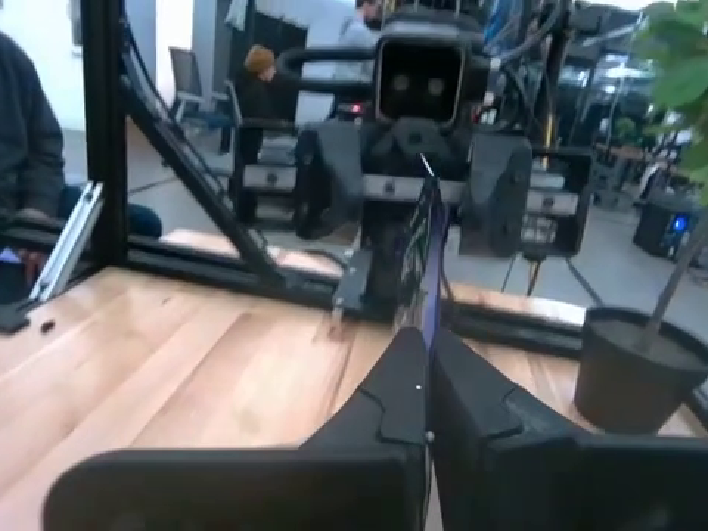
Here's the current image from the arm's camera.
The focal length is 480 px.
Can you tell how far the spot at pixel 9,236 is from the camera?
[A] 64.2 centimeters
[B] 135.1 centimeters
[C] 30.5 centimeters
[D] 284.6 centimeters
[A] 64.2 centimeters
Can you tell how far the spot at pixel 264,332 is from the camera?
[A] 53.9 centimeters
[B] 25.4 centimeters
[A] 53.9 centimeters
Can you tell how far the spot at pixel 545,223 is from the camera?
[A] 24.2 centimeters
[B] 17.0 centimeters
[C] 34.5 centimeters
[A] 24.2 centimeters
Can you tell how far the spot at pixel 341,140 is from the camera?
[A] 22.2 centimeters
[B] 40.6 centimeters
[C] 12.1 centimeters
[A] 22.2 centimeters
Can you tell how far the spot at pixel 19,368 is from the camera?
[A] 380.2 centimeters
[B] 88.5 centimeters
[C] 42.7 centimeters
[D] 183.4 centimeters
[C] 42.7 centimeters
